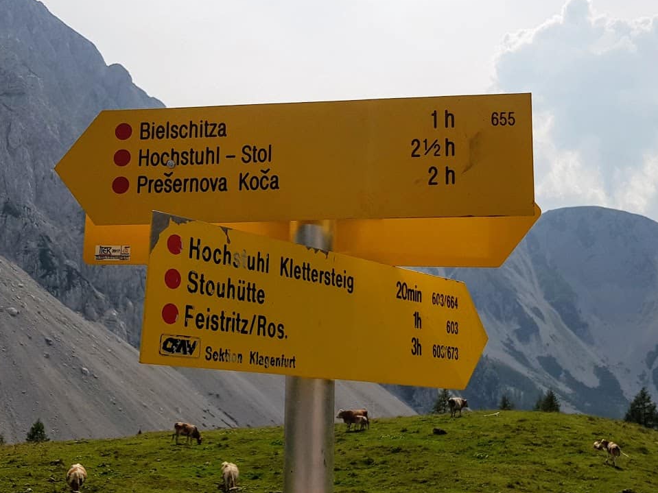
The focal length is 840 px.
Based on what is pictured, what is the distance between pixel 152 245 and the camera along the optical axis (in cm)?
426

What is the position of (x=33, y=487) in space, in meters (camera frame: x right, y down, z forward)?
(-12.57, 10.27, 36.53)

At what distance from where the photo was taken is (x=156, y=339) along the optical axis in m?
4.16

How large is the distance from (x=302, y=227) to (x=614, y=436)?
156 feet

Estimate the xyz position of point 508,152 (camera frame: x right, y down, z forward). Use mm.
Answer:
(1120, -586, 5223)

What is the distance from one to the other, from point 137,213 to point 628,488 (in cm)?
3740

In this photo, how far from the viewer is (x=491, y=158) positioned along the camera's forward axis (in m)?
5.23

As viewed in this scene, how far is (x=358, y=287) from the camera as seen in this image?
5251mm

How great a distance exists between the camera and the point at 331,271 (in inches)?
201

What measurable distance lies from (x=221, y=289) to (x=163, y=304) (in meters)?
0.39

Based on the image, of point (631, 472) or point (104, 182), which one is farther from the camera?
point (631, 472)

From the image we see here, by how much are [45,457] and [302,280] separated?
41.5 m

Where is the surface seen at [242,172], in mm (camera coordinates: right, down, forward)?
(-551, -473, 5420)

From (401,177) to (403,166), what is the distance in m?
0.07

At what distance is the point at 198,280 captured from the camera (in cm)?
446

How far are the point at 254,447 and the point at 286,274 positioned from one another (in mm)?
42840

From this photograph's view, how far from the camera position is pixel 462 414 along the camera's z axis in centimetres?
5470

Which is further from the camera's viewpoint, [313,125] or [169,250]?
[313,125]

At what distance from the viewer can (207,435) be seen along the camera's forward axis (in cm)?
5049

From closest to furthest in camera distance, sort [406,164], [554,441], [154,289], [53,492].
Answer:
[154,289] < [406,164] < [53,492] < [554,441]

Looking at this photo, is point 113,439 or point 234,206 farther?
point 113,439

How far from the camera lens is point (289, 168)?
17.5ft

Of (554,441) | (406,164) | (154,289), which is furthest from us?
(554,441)
